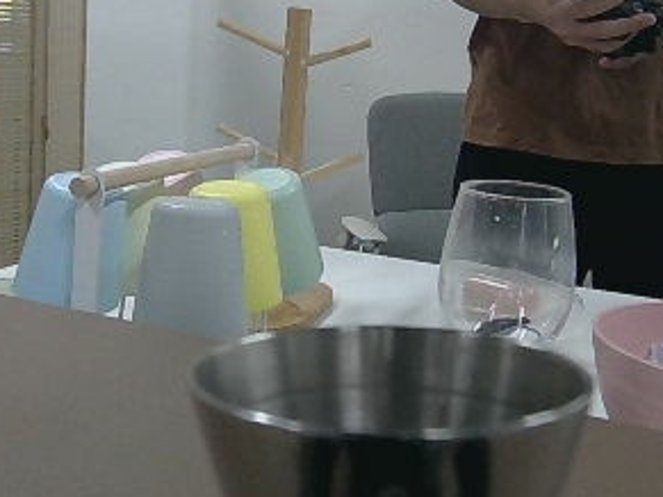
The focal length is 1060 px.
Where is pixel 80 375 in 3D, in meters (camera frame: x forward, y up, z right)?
(0.524, -0.062, -0.124)

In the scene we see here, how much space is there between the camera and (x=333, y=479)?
134mm

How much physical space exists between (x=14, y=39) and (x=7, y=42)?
0.016 metres

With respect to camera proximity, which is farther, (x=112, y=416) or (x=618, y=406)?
(x=618, y=406)

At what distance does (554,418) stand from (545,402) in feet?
0.099

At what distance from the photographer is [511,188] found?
2.012 feet

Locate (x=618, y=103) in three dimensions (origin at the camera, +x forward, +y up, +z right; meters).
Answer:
(1.392, 0.190, 0.375)

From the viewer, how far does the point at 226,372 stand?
0.548 feet

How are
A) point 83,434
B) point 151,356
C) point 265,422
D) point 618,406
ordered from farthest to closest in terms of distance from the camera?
point 618,406 → point 151,356 → point 83,434 → point 265,422

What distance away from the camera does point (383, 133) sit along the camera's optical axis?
214.6 cm

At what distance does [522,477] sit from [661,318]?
0.655m

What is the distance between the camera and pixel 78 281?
0.687 m

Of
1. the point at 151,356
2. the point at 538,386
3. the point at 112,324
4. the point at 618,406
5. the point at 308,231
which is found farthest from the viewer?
the point at 308,231

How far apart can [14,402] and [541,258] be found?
28.2 cm

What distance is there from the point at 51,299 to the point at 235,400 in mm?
573

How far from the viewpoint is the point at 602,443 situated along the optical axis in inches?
19.00

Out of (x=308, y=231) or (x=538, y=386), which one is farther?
(x=308, y=231)

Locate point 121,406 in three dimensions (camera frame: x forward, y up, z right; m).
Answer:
(0.485, -0.072, -0.096)

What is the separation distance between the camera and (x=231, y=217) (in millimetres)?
674

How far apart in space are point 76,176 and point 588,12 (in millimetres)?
770

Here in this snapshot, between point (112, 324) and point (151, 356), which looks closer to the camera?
point (151, 356)

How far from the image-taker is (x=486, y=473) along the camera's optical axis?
13.5 centimetres

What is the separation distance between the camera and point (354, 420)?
17.6cm
